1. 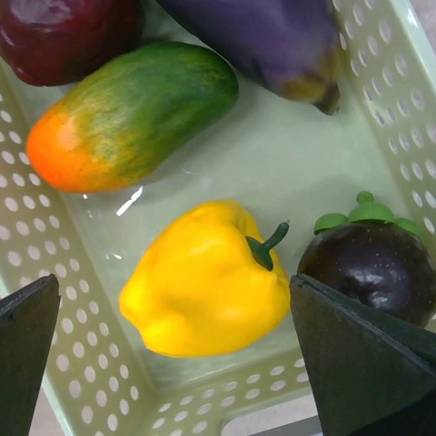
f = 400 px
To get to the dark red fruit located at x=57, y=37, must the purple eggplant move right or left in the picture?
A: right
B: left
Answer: B
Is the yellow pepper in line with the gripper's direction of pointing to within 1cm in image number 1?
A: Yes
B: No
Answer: B
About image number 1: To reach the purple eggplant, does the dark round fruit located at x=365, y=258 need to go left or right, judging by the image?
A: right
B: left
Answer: B
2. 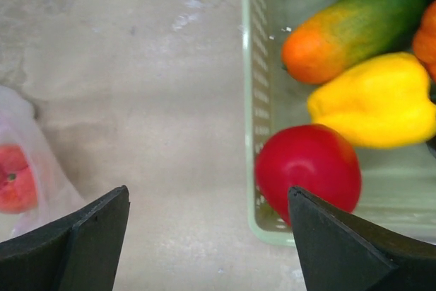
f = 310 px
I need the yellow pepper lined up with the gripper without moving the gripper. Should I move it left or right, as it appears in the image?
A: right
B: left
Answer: B
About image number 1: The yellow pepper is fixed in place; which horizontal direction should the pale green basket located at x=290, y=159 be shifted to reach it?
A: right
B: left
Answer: B
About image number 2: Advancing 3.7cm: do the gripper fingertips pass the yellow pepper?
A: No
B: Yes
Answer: A
